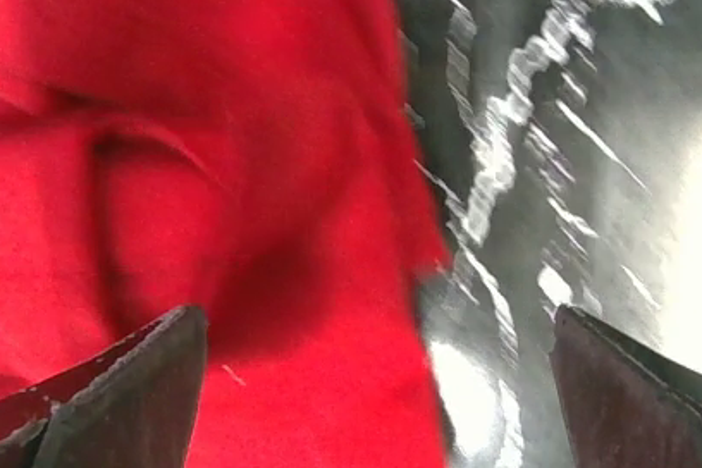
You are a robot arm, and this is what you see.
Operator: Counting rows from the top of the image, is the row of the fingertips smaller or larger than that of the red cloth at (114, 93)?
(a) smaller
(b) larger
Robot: b
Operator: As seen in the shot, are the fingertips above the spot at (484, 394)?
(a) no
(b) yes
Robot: b
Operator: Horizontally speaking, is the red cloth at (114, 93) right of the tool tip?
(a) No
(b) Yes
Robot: a
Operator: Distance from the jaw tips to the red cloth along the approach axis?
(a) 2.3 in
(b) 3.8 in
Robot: a
